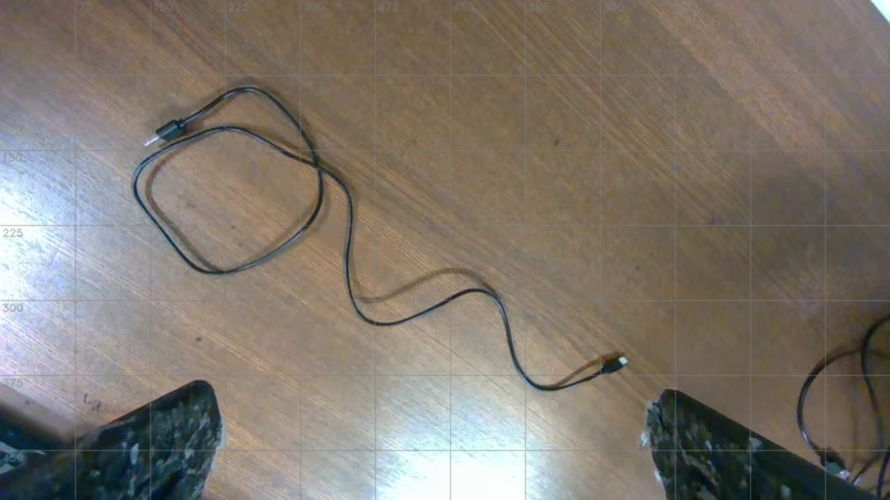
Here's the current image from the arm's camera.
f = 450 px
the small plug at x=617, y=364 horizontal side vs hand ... Right.
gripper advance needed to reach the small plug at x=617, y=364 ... 27 cm.
